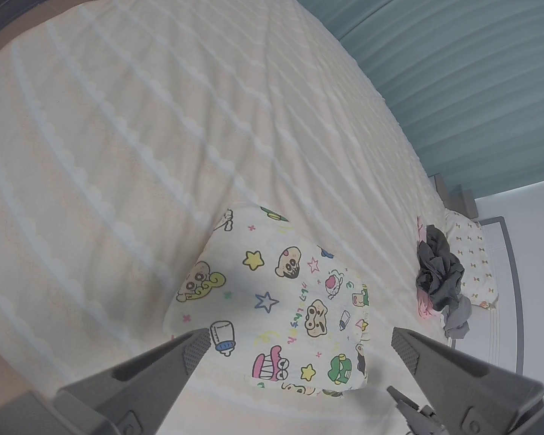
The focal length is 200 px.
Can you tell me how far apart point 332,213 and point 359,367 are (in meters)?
0.279

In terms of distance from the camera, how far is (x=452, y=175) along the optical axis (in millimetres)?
1260

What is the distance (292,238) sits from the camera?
26.4cm

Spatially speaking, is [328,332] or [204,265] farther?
[328,332]

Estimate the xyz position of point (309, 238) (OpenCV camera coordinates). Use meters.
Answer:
(0.063, 0.034, 0.323)

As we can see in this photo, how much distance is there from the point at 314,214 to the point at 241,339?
23.8 cm

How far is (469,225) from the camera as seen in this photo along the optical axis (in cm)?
95.4

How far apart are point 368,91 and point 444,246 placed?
785mm

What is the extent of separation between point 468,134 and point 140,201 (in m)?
1.787

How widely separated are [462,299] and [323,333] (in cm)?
104.9

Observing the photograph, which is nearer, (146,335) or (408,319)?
(146,335)

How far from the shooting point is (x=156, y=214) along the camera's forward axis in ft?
0.687

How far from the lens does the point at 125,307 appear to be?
0.520 ft

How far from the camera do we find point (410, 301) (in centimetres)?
49.2

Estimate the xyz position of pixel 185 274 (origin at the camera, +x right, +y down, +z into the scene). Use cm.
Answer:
(-9.6, 6.0, 20.3)

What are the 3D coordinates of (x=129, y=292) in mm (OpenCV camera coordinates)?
(-143, 69, 165)

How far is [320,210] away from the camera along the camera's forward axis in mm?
358

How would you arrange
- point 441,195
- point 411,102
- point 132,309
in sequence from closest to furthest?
point 132,309 → point 411,102 → point 441,195

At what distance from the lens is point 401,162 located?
0.744 meters

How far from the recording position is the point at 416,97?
39.34 inches

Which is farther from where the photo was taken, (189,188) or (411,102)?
(411,102)

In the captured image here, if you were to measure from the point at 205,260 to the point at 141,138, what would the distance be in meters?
0.173

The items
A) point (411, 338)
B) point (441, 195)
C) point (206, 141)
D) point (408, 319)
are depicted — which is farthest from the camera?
point (441, 195)
